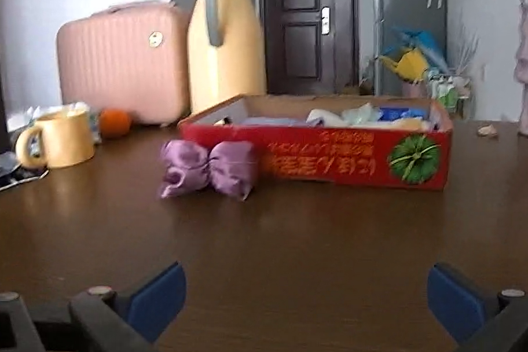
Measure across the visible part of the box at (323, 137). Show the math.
Physical span ≈ 32.0 cm
Edges: (179, 128), (450, 146)
Apparent span = √((450 - 179)² + (146 - 128)²) = 272 px
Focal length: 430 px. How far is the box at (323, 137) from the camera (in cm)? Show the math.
Depth = focal length · physical span / apparent span = 430 · 32.0 / 272 = 50.6 cm
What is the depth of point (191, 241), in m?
0.377
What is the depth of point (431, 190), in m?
0.475
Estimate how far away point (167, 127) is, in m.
0.809
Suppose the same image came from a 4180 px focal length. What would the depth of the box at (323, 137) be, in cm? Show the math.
Depth = focal length · physical span / apparent span = 4180 · 32.0 / 272 = 491.8 cm
